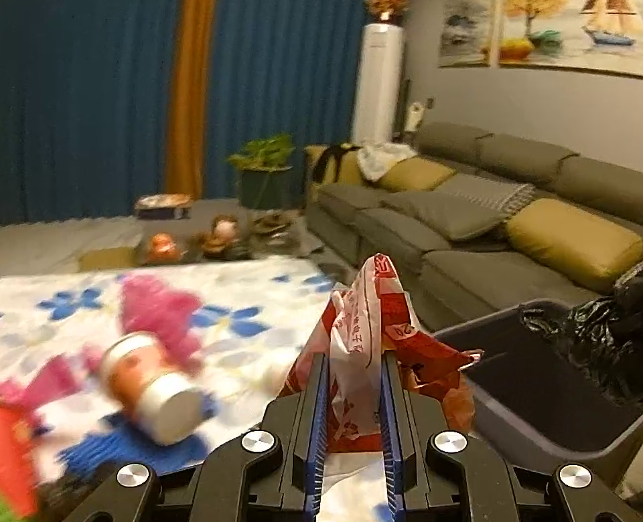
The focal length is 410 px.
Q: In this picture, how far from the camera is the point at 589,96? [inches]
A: ~68.2 inches
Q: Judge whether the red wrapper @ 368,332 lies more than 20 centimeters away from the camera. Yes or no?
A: no
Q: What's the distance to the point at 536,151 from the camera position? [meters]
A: ~1.949 meters
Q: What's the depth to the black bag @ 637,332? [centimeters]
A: ~15.8 centimeters
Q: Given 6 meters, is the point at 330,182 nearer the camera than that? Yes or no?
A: yes
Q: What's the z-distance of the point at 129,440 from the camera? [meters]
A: ~0.292 meters
